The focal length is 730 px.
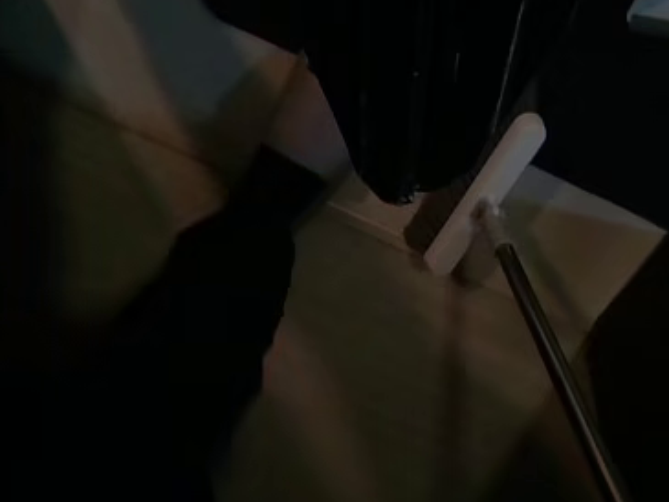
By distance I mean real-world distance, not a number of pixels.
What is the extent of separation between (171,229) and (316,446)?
0.365m

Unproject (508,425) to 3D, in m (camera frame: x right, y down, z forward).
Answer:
(0.225, 0.226, 0.932)

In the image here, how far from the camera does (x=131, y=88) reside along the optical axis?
2.660ft

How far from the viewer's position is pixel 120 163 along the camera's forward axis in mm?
857

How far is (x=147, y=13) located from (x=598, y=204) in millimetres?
517

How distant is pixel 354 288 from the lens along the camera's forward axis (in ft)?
2.880

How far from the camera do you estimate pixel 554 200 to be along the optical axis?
78.0cm

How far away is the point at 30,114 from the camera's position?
2.789 feet

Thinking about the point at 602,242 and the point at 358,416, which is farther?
the point at 358,416

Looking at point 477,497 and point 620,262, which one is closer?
point 620,262

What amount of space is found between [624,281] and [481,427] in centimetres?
27.2

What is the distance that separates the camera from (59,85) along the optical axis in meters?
0.825

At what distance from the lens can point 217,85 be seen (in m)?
0.791

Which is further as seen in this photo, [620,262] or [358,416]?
[358,416]

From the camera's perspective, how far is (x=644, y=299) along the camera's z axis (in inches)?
30.35

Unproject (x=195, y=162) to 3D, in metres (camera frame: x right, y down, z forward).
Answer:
(-0.160, -0.103, 0.839)

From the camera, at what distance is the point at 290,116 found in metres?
0.754

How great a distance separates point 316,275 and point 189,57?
287 mm

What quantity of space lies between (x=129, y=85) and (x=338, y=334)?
382 mm

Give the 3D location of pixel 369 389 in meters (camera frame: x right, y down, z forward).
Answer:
(0.045, 0.179, 0.943)

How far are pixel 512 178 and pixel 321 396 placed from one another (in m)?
0.420
